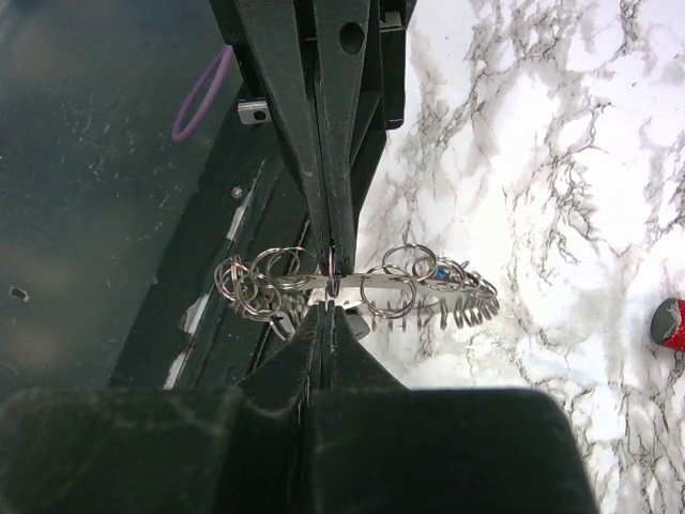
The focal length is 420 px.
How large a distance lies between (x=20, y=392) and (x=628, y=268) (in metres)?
0.563

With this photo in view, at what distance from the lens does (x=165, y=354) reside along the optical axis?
384 mm

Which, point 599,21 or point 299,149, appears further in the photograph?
point 599,21

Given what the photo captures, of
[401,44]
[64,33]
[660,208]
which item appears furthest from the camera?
[64,33]

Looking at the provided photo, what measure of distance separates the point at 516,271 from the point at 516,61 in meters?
0.229

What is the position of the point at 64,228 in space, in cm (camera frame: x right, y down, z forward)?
(-29.7, -3.2, 44.0)

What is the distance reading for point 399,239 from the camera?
393 mm

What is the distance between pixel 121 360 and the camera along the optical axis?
15.27 inches

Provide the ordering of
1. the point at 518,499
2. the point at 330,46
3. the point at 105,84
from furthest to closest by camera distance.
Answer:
the point at 105,84, the point at 330,46, the point at 518,499

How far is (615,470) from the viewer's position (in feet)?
1.033

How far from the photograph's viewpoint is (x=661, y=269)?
0.355 meters

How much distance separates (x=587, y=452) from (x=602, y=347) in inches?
3.28

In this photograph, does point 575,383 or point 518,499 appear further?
point 575,383

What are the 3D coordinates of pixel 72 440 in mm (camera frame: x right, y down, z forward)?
(-21, 14, 32)

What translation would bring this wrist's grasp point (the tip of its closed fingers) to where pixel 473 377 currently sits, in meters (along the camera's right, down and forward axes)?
(0.112, 0.078, 0.199)

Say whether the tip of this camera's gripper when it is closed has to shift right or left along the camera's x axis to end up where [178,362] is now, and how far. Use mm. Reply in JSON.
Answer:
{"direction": "left", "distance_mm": 146}

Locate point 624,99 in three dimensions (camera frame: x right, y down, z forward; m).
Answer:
(0.274, -0.157, 0.408)

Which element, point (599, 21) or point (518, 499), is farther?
point (599, 21)

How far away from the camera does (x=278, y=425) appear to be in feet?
0.147

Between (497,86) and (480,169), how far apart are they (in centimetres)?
9.9

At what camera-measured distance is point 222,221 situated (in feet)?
1.373

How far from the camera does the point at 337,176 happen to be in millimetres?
148

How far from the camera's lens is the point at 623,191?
0.380 m

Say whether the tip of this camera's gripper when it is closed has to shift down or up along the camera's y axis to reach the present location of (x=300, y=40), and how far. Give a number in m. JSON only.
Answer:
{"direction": "up", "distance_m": 0.093}

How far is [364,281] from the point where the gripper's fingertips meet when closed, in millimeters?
32

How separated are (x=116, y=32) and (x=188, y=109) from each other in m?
0.167

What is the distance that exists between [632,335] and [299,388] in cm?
36.2
